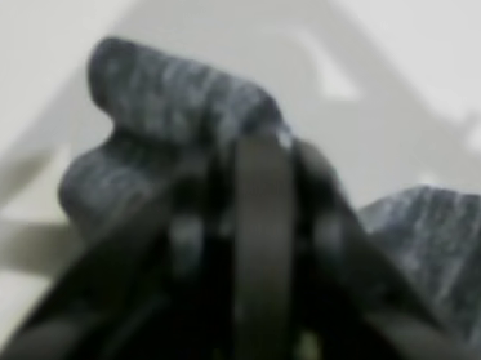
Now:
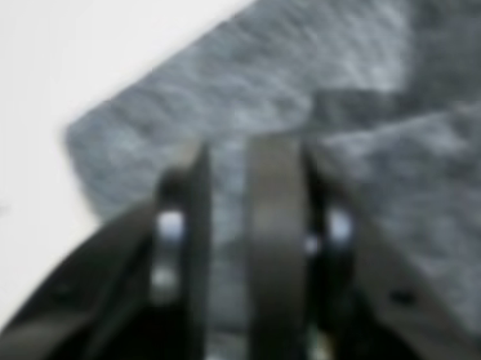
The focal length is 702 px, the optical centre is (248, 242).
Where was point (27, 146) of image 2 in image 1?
out of view
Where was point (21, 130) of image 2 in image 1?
out of view
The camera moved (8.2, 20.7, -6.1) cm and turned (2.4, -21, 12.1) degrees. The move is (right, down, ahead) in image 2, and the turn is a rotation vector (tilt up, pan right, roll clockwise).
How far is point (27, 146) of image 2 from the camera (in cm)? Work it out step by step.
Same point in image 1: out of view, so can't triangulate
Depth ~ 26.9 cm
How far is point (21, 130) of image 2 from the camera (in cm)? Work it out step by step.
Same point in image 1: out of view, so can't triangulate
Depth ~ 27.1 cm
